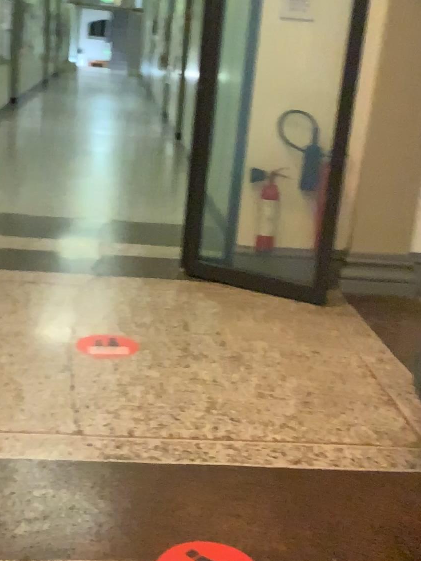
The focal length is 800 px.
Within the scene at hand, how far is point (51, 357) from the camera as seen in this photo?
3.54 m

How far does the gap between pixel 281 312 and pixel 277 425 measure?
4.47ft

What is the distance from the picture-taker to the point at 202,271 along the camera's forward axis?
16.2ft

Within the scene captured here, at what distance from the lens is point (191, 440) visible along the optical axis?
2.96 m

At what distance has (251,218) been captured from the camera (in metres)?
4.96

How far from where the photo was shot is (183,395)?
332cm

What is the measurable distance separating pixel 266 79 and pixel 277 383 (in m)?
2.07

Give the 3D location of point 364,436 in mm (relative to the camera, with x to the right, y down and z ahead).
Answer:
(592, 601, 3112)

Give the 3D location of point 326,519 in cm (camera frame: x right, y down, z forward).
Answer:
(36, 75, 254)

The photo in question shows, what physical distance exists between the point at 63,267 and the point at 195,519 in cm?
256

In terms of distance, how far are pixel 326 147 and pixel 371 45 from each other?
25.2 inches

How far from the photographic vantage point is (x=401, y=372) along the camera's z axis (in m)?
3.75

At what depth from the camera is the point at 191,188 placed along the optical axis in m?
4.90

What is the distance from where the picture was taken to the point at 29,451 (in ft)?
9.03

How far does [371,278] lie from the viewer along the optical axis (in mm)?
4934

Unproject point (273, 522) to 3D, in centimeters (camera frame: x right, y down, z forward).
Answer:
(20, 75, 249)
